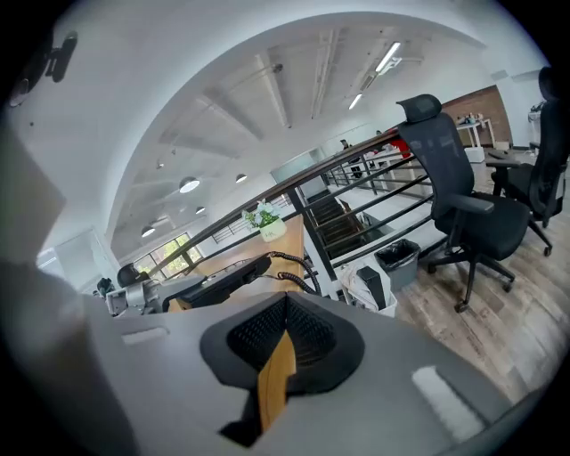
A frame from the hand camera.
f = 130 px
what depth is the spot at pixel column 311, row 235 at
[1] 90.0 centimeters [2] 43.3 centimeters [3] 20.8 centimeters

1

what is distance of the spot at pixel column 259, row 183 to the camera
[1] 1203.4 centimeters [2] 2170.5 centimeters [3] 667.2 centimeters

3

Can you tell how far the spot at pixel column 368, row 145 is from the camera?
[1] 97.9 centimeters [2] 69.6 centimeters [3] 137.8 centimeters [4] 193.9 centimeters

2

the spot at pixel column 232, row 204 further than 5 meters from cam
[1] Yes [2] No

1

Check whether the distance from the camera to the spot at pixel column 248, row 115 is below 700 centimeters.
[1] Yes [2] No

1

